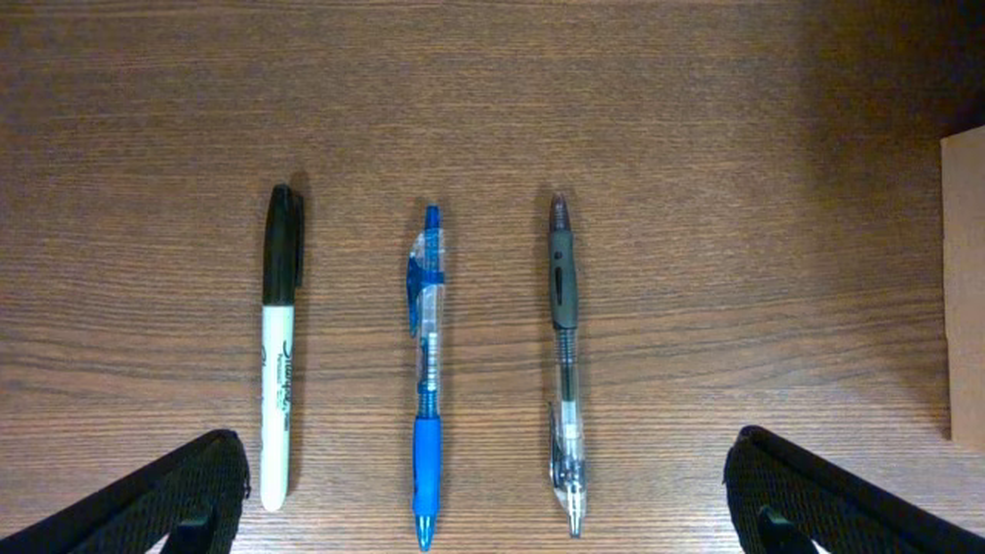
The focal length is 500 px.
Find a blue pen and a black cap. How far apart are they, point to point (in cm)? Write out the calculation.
Blue pen: at (425, 263), depth ≈ 20.8 cm
Black cap: at (285, 213), depth ≈ 20.7 cm
Offset across the image ≈ 6.2 cm
Depth offset = 20.8 − 20.7 = 0.1 cm
Straight-line distance = √(offset across the image² + depth offset²) = √(6.2² + 0.1²) = 6.2 cm
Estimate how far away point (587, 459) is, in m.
0.215
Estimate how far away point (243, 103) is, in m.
0.218
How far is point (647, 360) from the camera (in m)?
0.216
